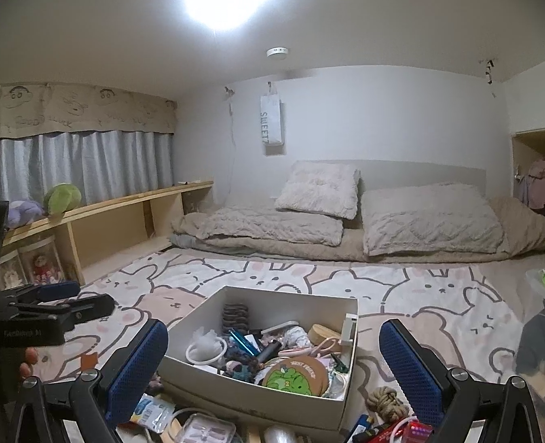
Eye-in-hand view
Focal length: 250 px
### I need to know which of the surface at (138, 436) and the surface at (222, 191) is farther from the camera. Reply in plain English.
Looking at the surface at (138, 436) and the surface at (222, 191), the one further back is the surface at (222, 191).

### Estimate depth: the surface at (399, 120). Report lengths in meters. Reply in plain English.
The z-distance from the camera to the surface at (399, 120) is 1.166 metres.

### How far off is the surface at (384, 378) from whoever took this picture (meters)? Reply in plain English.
Relative to the camera, the surface at (384, 378) sits at a depth of 0.354 metres.

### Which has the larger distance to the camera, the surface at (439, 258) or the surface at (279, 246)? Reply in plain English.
Between the surface at (439, 258) and the surface at (279, 246), the greater distance from the camera belongs to the surface at (279, 246).

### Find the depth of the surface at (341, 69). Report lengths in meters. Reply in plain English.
The distance from the camera to the surface at (341, 69) is 1.195 metres.

